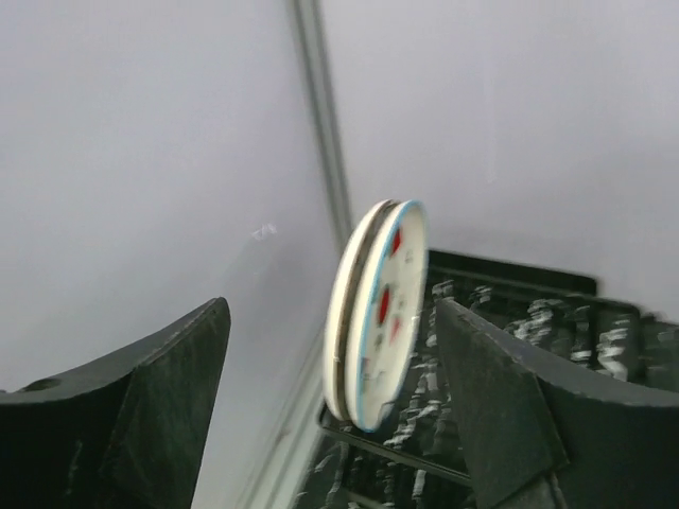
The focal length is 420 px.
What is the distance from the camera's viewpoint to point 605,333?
652 mm

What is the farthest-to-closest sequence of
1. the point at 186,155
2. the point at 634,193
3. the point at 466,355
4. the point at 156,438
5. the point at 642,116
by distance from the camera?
the point at 634,193 > the point at 642,116 > the point at 186,155 > the point at 466,355 > the point at 156,438

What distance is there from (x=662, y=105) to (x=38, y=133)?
56.4cm

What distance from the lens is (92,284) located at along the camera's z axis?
30.9 centimetres

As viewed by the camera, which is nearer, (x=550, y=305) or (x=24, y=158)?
(x=24, y=158)

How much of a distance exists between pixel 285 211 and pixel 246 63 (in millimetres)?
193

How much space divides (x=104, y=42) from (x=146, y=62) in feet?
0.12

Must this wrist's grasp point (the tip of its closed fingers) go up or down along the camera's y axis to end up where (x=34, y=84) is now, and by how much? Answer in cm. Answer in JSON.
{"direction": "up", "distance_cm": 12.4}

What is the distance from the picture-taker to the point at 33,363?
279 mm

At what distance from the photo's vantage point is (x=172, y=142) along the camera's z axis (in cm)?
35.6

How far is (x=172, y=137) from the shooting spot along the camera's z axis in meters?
0.35

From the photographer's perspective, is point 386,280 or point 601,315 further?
point 601,315

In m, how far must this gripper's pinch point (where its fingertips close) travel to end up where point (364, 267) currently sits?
0.15

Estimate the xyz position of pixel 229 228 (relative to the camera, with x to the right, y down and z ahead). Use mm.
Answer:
(-122, -33, 452)

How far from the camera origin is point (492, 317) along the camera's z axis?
0.70 metres

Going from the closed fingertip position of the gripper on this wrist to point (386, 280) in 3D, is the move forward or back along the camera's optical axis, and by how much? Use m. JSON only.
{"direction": "forward", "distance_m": 0.227}

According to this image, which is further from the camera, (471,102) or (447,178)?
(447,178)

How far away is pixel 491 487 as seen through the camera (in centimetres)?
10.1

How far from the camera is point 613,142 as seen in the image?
0.48 m

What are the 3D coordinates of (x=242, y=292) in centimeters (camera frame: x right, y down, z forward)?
(-11.8, 4.0, 49.5)

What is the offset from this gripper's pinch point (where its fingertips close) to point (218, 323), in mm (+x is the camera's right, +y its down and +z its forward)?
(-38, 2, -14)

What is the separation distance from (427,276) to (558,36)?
0.44 metres

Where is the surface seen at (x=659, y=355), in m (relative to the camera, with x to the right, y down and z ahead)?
(0.478, 0.146, 0.614)

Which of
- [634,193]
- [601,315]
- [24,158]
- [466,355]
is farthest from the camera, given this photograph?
[601,315]

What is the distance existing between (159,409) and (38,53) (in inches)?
10.27

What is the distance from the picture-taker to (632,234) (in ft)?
1.83

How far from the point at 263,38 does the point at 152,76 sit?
6.45 inches
